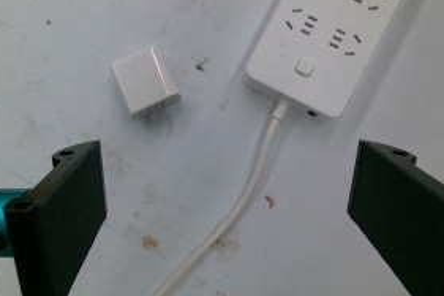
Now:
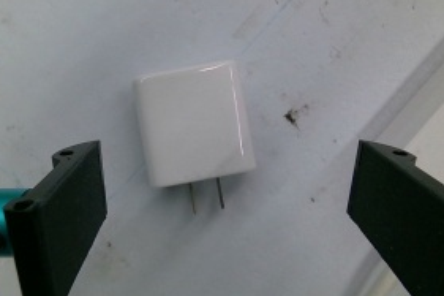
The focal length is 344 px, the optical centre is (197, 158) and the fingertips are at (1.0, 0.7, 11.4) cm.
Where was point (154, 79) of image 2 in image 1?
[119, 64]
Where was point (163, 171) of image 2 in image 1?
[133, 107]
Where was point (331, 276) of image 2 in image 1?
[244, 147]
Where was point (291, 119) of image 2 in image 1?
[200, 68]
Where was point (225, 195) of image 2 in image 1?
[172, 118]
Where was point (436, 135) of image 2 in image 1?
[263, 51]
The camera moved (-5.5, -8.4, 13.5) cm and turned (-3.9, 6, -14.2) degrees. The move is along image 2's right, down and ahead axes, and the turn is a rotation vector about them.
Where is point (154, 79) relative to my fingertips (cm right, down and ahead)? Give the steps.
Same point in image 1: (119, 64)
Lens distortion: small
Without the rotation = (119, 64) rotated by (3.9, -6, 14.2) degrees = (108, 14)
Shift in y = 14 - 79 = -65 px
Pixels from centre = 14 - 158 = -144 px
Depth = (focal length * move down - pixels from centre * move ahead) / shift = (344 * (-8.4) - (-144) * 13.5) / (-65) = (-2889.6 - (-1944)) / (-65) = -945.6 / (-65) = 14.5 cm
Right of the camera = (x - centre x) * depth / focal length = (154 - 197) * 14.5 / 344 = -1.8 cm
Down from the camera = (y - centre y) * depth / focal length = (79 - 158) * 14.5 / 344 = -3.3 cm
Offset = (right, down, depth) - fingertips = (-1.8, -3.3, 14.5) - (1.0, 0.7, 11.4) = (-2.8, -4.0, 3.1) cm
Would the fingertips close on that exact spot? no
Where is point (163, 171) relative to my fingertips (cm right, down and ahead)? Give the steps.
Same point in image 1: (133, 107)
Lens distortion: small
Without the rotation = (133, 107) rotated by (3.9, -6, 14.2) degrees = (112, 62)
Shift in y = 62 - 171 = -109 px
Pixels from centre = 62 - 158 = -96 px
Depth = (focal length * move down - pixels from centre * move ahead) / shift = (344 * (-8.4) - (-96) * 13.5) / (-109) = (-2889.6 - (-1296)) / (-109) = -1593.6 / (-109) = 14.6 cm
Right of the camera = (x - centre x) * depth / focal length = (163 - 197) * 14.6 / 344 = -1.4 cm
Down from the camera = (y - centre y) * depth / focal length = (171 - 158) * 14.6 / 344 = 0.6 cm
Offset = (right, down, depth) - fingertips = (-1.4, 0.6, 14.6) - (1.0, 0.7, 11.4) = (-2.4, -0.1, 3.2) cm
Would the fingertips close on that exact spot? no
